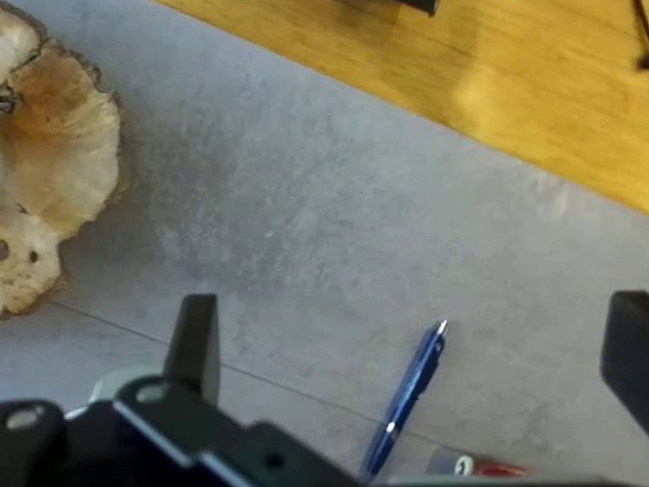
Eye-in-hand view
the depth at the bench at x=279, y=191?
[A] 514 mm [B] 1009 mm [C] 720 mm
A
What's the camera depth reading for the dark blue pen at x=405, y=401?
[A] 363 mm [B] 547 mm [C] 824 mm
B
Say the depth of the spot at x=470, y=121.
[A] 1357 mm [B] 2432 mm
A
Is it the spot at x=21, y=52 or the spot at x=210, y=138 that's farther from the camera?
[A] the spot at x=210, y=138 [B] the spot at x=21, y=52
A
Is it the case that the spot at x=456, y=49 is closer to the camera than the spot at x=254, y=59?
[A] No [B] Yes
A
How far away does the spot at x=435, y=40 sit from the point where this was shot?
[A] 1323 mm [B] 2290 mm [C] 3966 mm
A
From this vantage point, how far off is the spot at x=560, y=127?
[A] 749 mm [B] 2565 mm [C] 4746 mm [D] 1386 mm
D
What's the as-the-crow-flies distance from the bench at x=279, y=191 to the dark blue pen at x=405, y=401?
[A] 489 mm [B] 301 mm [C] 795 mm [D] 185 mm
D
